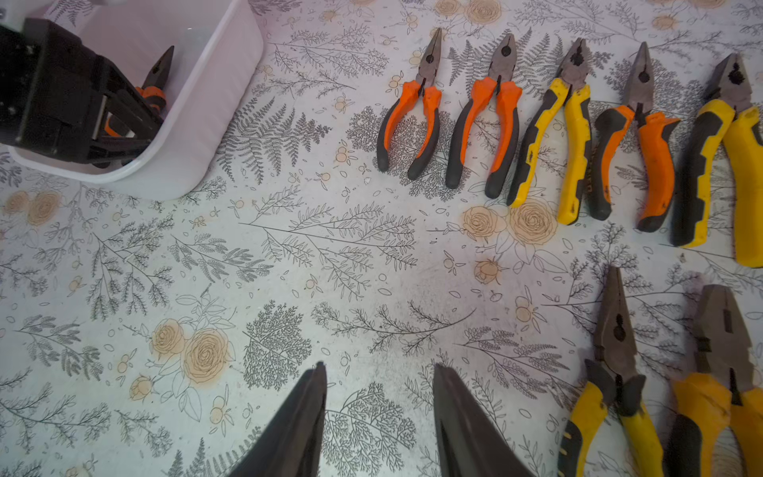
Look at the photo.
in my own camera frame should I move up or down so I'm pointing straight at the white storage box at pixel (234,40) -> That's a move up.
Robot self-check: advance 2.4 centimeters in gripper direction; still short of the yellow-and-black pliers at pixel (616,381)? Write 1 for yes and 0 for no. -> 1
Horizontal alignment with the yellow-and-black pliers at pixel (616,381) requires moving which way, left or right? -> Right, I think.
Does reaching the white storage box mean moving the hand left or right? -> Going by the photo, left.
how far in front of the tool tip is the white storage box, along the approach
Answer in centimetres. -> 24.6 centimeters or so.
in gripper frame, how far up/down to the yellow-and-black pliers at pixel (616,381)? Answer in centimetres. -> It's 7.3 centimeters down in the gripper's frame.
